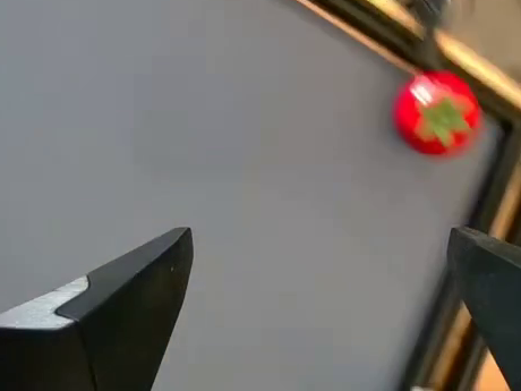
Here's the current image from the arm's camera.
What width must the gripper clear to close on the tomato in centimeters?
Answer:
8 centimetres
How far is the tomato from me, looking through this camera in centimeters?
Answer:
31 centimetres
